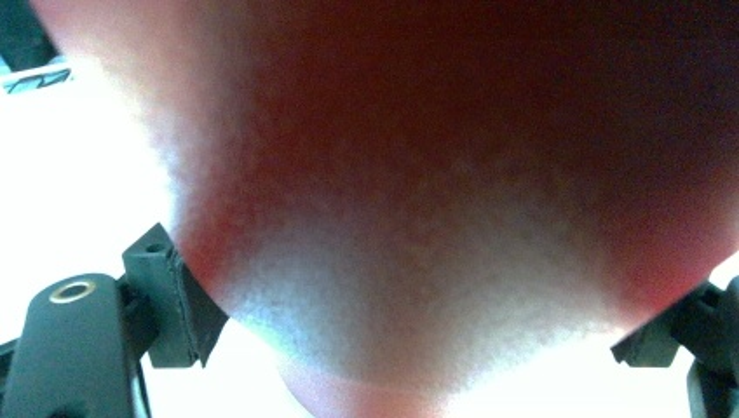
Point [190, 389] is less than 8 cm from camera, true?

no

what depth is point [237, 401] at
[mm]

In camera coordinates, point [237, 401] has a depth of 151 mm.

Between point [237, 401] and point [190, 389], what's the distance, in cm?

The actual distance between point [237, 401] and point [190, 389] is close to 2.0 cm.

